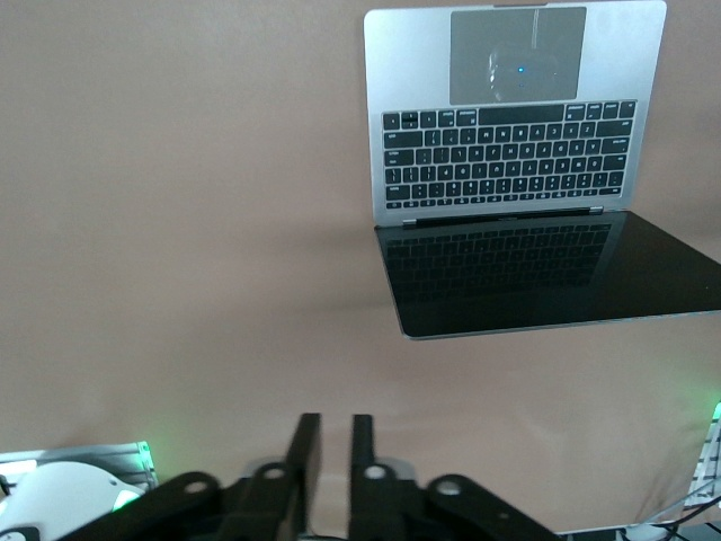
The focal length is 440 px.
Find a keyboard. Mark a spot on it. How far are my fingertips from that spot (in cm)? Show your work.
Where the fingertips would meet: at (336, 440), depth ≈ 16.4 cm
Keyboard: at (487, 154), depth ≈ 46.7 cm
Ahead = object depth - fingertip depth = 46.7 - 16.4 = 30.3 cm
Right of the fingertips ≈ 14.2 cm
Down from the fingertips ≈ -19.1 cm
Distance = √(ahead² + right² + down²) = √(30.3² + 14.2² + (-19.1)²) = 38.5 cm
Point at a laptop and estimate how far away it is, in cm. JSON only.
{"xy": [509, 109], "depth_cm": 45.1}
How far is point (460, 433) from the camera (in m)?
0.611
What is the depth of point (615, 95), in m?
0.457
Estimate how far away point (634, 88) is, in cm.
45.6
